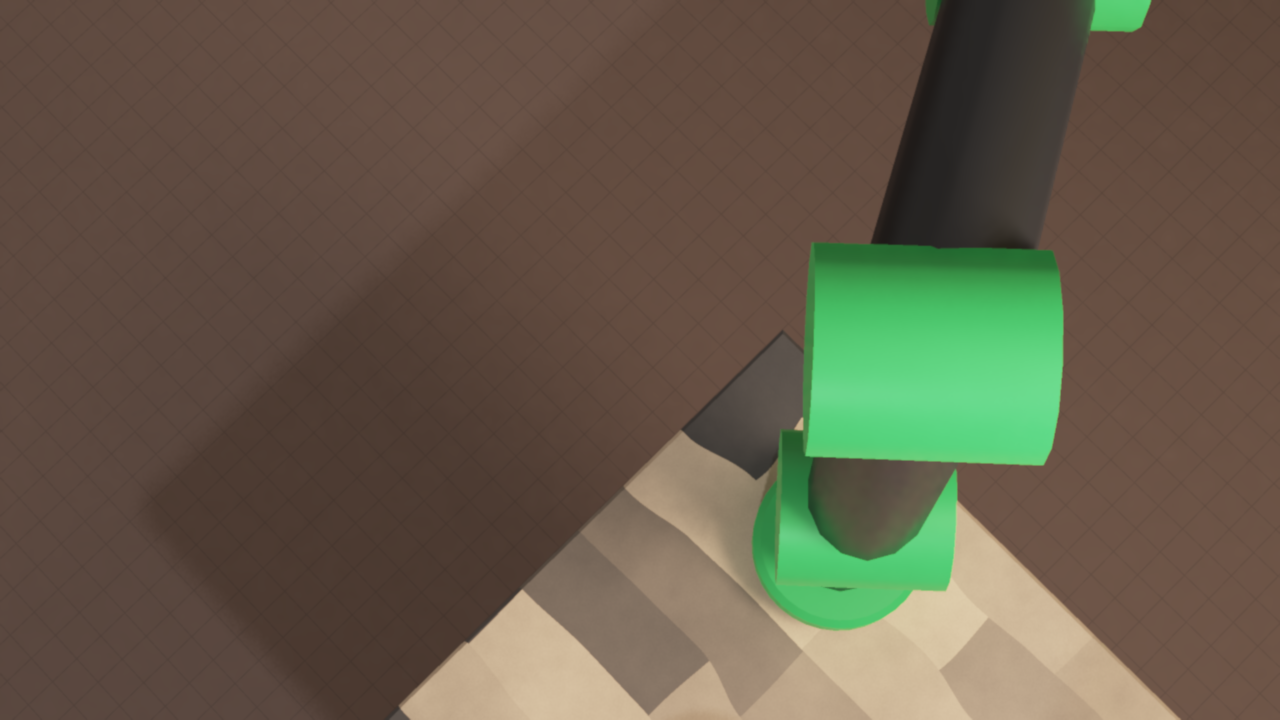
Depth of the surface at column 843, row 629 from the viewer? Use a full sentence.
The photo places the surface at column 843, row 629 at a depth of 104 cm.
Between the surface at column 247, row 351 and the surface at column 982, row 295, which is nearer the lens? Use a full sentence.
The surface at column 982, row 295 and the surface at column 247, row 351 differ in depth, and the closer of them is the surface at column 982, row 295.
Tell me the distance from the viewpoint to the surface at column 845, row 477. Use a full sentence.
Measured from the camera, the surface at column 845, row 477 is 73 cm away.
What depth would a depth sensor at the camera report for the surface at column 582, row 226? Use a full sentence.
Looking through the camera, the surface at column 582, row 226 is about 181 cm away.
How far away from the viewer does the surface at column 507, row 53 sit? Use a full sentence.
The surface at column 507, row 53 lies at roughly 184 cm from the camera.
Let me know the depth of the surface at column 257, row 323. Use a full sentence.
From where the picture was taken, the surface at column 257, row 323 is about 180 cm away.
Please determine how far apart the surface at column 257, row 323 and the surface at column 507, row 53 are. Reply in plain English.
Straight-line distance, the surface at column 257, row 323 to the surface at column 507, row 53: 34 cm.
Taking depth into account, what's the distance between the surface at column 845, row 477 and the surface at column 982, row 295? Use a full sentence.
The distance separating the surface at column 845, row 477 and the surface at column 982, row 295 is roughly 14 cm.
